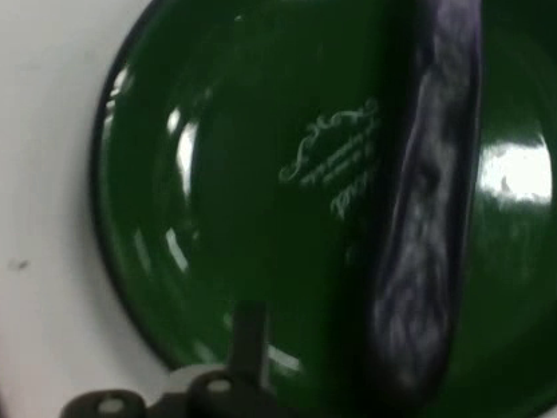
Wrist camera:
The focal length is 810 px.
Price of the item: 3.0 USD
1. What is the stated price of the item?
3.0 USD
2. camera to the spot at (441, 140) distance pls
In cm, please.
About 31.0 centimeters
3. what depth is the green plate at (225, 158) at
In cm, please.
About 35.0 centimeters
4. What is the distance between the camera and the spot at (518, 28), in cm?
About 35.6 centimeters
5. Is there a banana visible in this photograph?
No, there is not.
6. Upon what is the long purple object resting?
The long purple object is resting on the green plate.
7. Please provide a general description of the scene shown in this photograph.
A long, dark purple object resembling an eggplant lies across a shiny green plate with a dark rim and faint, pale decorative lettering. The plate rests on a white surface, and part of a dark gripper is visible at the bottom edge. The image is somewhat blurry, with bright reflections on the plate.
